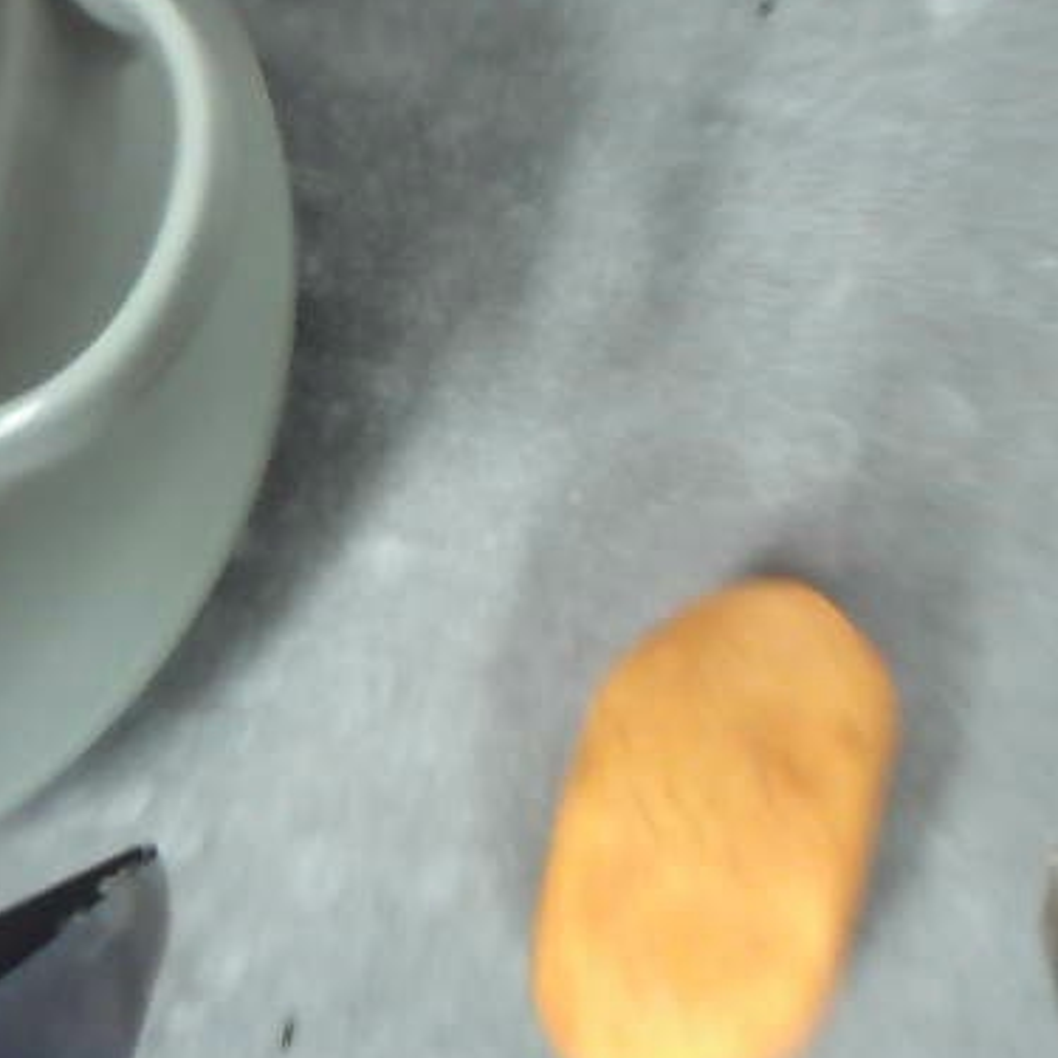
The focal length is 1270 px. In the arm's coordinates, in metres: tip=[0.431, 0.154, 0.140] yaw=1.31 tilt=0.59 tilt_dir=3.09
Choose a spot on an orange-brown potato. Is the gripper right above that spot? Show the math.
Orange-brown potato: at (726, 788)
Going straight down, the gripper lands at: (685, 890)
Gap right in the picture ≈ 0.006 m
Gap up in the picture ≈ 0.016 m
Picture right, in the arm's axes = (cos(yaw), sin(yaw)) = (cos(1.31), sin(1.31)) = (0.258, 0.966)
Picture up, in the arm's axes = (-sin(yaw), cos(yaw)) = (-0.966, 0.258)
Move = gap right * picture right + gap up * picture up = 0.006 * (0.258, 0.966) + 0.016 * (-0.966, 0.258) = (-0.014, 0.010) m
Target = tip + move = (0.431, 0.154) + (-0.014, 0.010) = (0.417, 0.164) m
Distance to move = sqrt((-0.014)^2 + 0.010^2) = 0.017 m
Lined up (within 0.02 m)? 0.017 < 0.02, so yes
